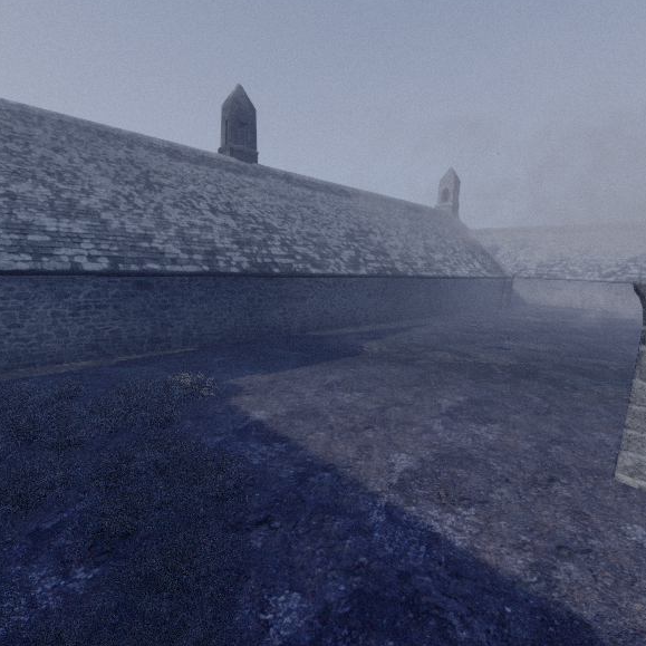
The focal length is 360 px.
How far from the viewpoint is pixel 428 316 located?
80.9 ft

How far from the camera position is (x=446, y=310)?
85.8 ft

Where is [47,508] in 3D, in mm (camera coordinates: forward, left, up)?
(4868, 3682, -2480)

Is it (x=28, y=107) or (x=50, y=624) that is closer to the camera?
(x=50, y=624)

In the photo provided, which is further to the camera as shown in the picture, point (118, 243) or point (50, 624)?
point (118, 243)

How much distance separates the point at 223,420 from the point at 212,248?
898cm

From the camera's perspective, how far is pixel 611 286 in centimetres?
3382

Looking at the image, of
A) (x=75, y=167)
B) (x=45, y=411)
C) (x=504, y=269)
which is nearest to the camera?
(x=45, y=411)

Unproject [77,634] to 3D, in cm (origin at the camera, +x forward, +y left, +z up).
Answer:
(298, 202, -256)

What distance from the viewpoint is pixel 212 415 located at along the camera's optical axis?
25.9 ft

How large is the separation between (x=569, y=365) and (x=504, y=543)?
11241 mm

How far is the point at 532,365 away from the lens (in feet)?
42.5

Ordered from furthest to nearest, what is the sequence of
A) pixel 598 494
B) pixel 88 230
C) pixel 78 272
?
pixel 88 230, pixel 78 272, pixel 598 494

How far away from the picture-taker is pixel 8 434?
6.39 meters

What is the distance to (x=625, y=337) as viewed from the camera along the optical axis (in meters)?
19.6

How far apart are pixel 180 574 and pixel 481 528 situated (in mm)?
3692

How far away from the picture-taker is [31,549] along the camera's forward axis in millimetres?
4181

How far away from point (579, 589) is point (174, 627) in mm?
4100

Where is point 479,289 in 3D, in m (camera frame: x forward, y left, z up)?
(29.09, -12.91, 2.76)

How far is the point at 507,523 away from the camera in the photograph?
475 centimetres

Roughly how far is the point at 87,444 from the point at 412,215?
2846 cm

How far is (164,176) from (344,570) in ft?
56.3

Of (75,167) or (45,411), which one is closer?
(45,411)
